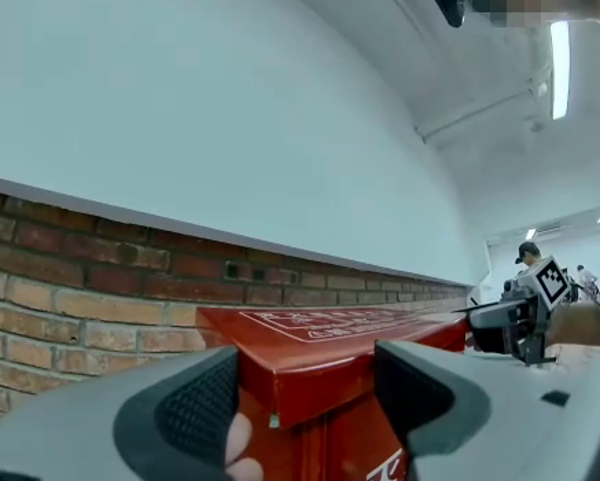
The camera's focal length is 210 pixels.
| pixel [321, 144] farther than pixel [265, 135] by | 14.1 cm |
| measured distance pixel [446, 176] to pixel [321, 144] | 237.1 cm |
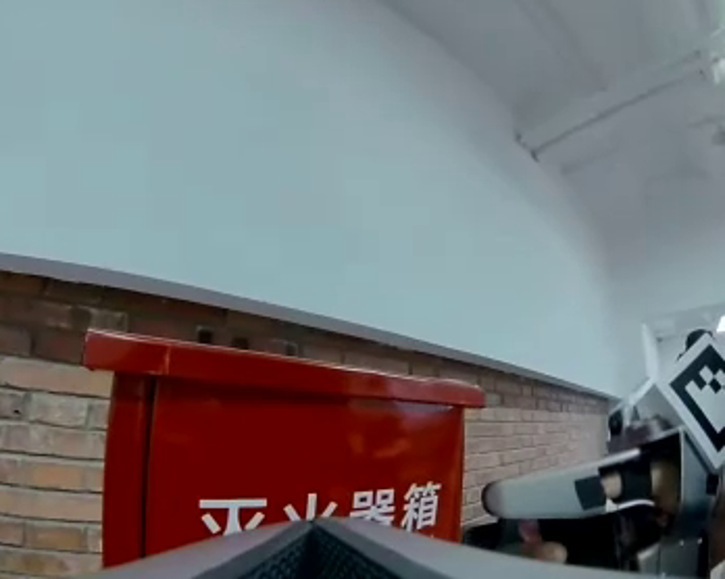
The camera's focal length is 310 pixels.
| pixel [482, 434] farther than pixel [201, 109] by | 47.2 cm |
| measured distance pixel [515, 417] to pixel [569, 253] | 114.7 cm |
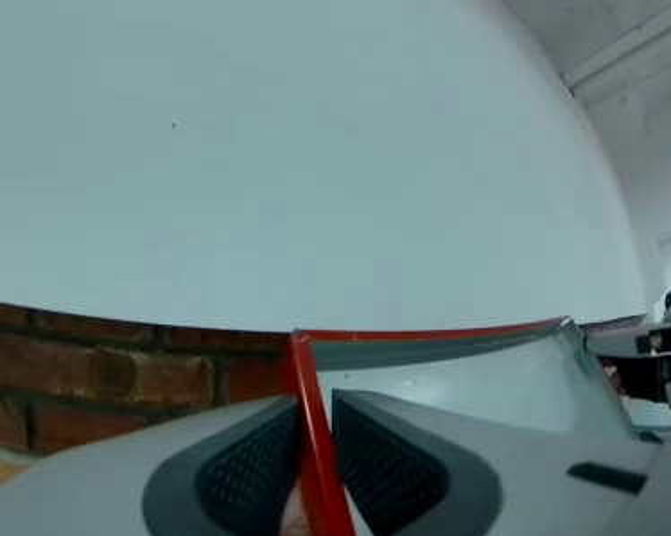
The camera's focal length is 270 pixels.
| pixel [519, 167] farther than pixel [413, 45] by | 5.5 cm |
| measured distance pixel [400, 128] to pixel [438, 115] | 7.5 cm |
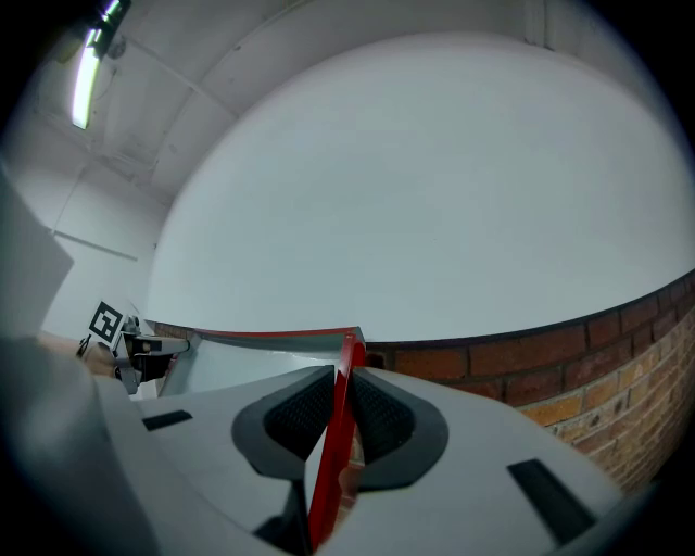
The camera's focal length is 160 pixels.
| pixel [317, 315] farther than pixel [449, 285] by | 4.3 cm |
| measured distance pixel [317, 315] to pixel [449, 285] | 12.7 cm |
